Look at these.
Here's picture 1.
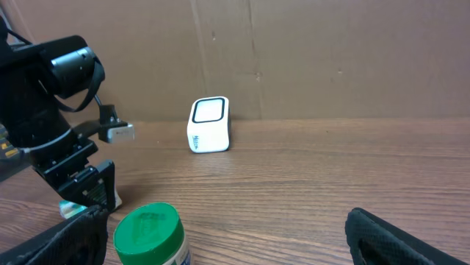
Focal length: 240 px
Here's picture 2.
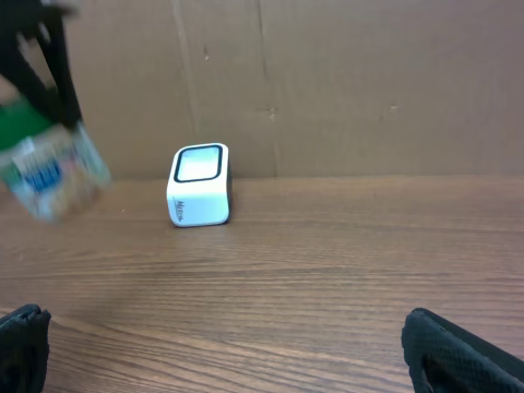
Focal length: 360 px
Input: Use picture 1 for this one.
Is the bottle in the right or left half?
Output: Left
